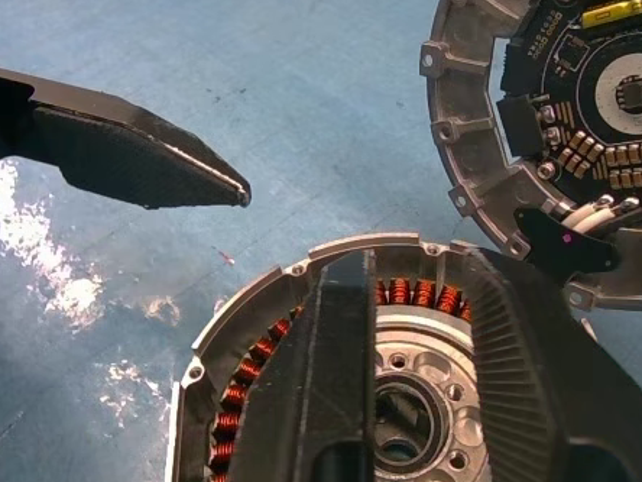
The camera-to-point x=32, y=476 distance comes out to 148 millimetres.
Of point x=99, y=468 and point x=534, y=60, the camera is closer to point x=534, y=60.
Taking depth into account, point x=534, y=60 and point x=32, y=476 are 155 millimetres apart.
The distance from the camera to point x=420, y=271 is 146 millimetres.
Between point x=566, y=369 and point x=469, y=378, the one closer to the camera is point x=566, y=369.
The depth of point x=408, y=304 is 141 millimetres.
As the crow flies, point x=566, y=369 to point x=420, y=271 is 80 millimetres.
